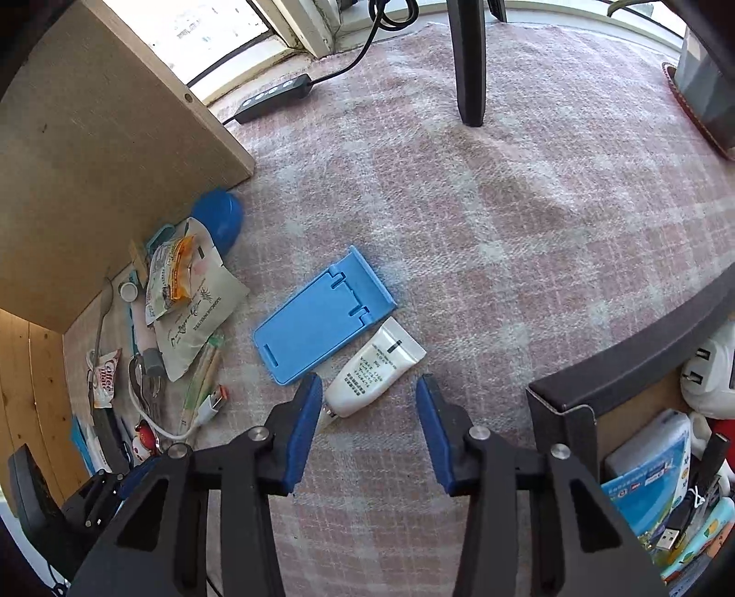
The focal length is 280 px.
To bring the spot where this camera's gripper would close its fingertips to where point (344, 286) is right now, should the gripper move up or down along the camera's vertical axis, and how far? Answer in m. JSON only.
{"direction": "up", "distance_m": 0.048}

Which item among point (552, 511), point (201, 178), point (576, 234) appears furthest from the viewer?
point (201, 178)

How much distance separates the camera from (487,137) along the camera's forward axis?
0.140 meters

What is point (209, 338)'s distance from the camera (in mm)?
181

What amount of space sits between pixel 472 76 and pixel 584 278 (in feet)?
0.401

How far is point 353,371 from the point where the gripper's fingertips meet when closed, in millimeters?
15

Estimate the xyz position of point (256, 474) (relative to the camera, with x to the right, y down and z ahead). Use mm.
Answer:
(-27, 41, 57)

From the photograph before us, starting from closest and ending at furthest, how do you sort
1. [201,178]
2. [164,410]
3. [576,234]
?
1. [576,234]
2. [201,178]
3. [164,410]

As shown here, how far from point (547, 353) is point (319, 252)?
0.138 m

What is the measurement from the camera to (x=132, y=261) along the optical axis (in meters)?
0.188

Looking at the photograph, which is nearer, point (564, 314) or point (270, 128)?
point (564, 314)

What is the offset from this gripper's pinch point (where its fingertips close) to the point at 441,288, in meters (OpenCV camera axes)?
(0.036, -0.046, 0.013)

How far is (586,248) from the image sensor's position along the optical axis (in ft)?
0.396

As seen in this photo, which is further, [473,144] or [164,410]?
[164,410]

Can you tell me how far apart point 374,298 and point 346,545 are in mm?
168

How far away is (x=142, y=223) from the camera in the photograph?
0.533 feet

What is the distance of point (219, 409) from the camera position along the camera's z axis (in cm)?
17.5

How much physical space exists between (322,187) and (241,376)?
0.134 m

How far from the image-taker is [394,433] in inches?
5.61

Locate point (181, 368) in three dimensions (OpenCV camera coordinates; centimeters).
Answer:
(-14.1, 4.6, 17.8)

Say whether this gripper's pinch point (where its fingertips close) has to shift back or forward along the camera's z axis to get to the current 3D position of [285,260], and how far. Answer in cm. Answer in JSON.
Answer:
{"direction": "forward", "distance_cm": 4.0}

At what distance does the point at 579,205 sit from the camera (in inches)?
4.83

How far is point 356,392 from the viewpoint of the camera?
13.8 cm

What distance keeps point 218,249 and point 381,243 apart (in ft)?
0.368

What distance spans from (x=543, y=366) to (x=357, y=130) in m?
0.181

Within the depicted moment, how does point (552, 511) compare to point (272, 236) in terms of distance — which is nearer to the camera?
point (552, 511)

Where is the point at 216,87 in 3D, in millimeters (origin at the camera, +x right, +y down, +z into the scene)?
(-152, -219, 189)
